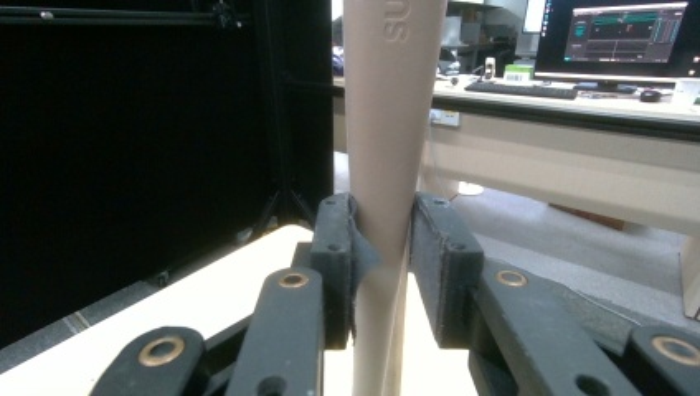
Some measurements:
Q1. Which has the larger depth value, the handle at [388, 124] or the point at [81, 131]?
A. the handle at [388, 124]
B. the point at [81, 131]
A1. B. the point at [81, 131]

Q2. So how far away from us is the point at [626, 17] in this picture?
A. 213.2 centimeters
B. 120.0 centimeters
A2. B. 120.0 centimeters

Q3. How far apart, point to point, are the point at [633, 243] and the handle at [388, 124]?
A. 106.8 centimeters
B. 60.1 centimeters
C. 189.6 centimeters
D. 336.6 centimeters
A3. C. 189.6 centimeters

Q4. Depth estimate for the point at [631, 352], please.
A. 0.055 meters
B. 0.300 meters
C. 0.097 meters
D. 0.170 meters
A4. A. 0.055 meters

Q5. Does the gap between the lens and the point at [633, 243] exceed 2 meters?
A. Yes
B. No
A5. B. No

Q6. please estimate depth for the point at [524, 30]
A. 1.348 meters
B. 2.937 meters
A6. B. 2.937 meters

